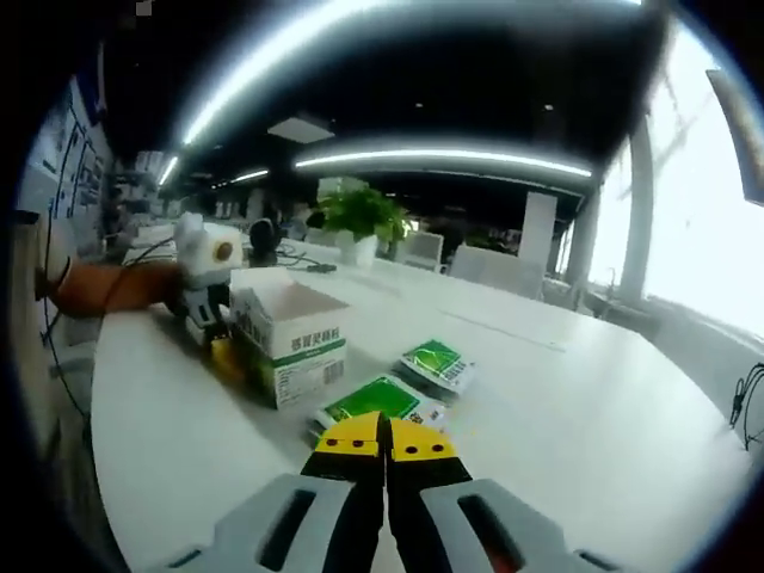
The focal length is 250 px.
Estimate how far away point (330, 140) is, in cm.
355.9
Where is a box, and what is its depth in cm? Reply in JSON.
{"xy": [288, 328], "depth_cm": 15.7}
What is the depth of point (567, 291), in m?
2.347
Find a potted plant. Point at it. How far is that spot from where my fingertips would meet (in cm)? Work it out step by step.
Where the fingertips would meet: pixel (415, 396), depth: about 12.8 cm
Potted plant: pixel (362, 215), depth: about 88.8 cm
Ahead = object depth - fingertip depth = 88.8 - 12.8 = 76.0 cm
Right of the fingertips: about -13.0 cm
Down from the fingertips: about -34.1 cm
Total distance = sqrt(ahead^2 + right^2 + down^2) = sqrt(76.0^2 + (-13.0)^2 + (-34.1)^2) = 84.3 cm
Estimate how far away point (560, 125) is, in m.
2.016
